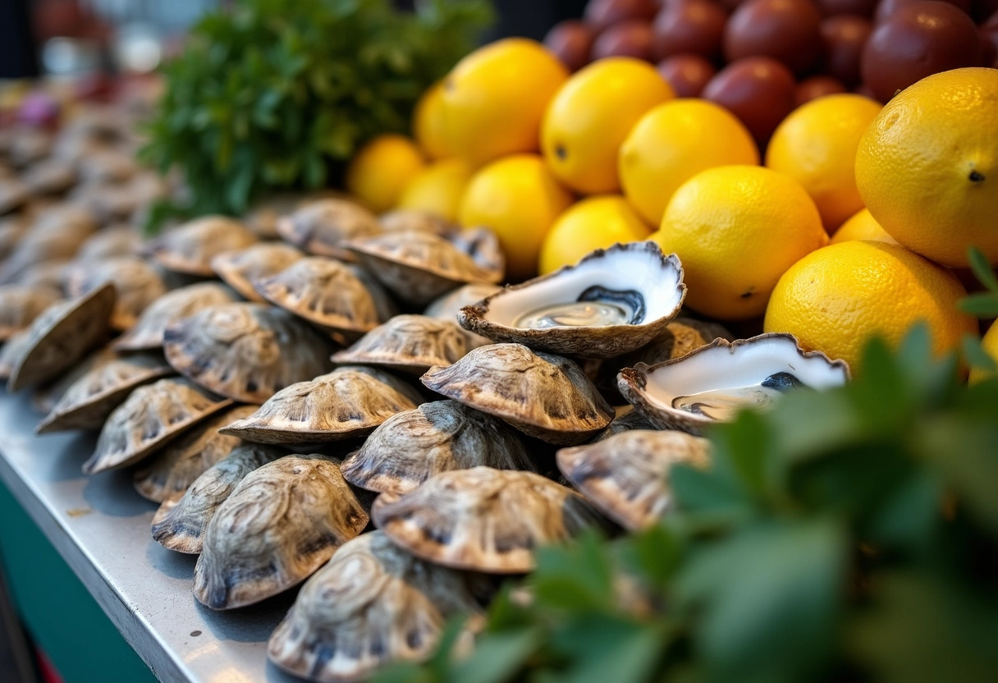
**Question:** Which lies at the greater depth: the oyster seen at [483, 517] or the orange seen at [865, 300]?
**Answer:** orange

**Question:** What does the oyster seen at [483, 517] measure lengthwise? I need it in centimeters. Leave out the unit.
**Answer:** 8.0

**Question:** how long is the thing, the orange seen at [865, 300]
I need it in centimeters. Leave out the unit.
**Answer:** 8.1

